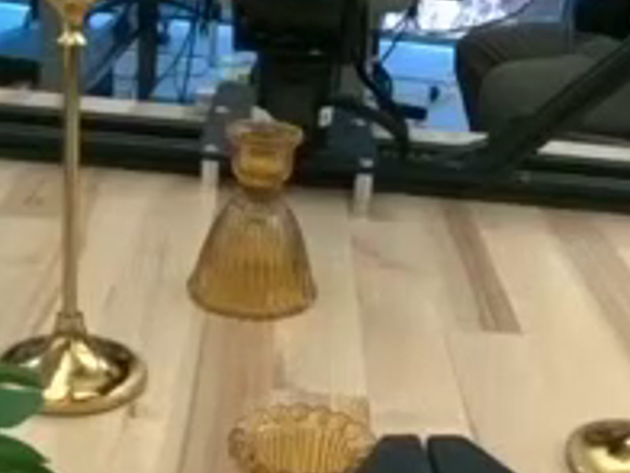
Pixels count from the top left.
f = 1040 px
sensor-to-pixel <178, 426> distance:
44.3 centimeters
pixel <252, 191> distance from lens:
55.7 centimeters
z offset pixel <11, 294> from pixel <94, 390>:
9.5 centimeters
pixel <271, 268> z distance from camera:
55.1 centimeters
pixel <615, 316> distance from viewpoint:
59.5 centimeters
true distance pixel <271, 268> to pixel <252, 191>:
4.2 centimeters
